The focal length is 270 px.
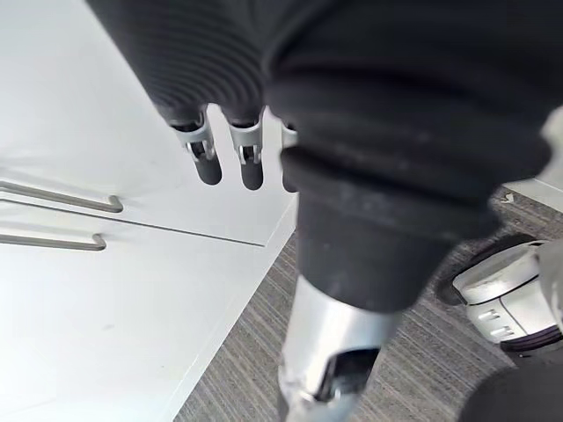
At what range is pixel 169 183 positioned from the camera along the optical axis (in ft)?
1.248

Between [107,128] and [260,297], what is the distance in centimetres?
59.1

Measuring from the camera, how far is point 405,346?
22.30 inches

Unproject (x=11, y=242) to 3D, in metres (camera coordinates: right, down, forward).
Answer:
(-0.283, 0.025, 0.266)

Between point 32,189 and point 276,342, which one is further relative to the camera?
point 276,342

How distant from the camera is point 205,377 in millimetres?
808

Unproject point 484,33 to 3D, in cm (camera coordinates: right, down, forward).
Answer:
(3.1, -2.9, 4.2)

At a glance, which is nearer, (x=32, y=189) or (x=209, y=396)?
(x=32, y=189)

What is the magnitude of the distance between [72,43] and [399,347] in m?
0.692

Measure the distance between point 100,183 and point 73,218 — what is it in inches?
2.11

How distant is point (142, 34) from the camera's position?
63 mm

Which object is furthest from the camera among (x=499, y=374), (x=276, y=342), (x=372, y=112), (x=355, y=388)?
(x=276, y=342)

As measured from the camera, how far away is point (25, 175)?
0.244m

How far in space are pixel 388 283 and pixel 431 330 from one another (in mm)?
604

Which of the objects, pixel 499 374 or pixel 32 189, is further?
pixel 32 189

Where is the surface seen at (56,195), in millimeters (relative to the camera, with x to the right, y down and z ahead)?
(-244, -23, 277)

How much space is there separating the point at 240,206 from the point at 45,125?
325 mm

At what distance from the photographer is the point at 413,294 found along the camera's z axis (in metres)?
0.063

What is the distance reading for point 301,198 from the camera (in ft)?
0.201

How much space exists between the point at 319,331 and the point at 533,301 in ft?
1.110

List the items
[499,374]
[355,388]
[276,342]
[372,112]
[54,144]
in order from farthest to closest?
[276,342], [54,144], [499,374], [355,388], [372,112]

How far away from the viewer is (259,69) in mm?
77

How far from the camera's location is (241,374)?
74.9 cm
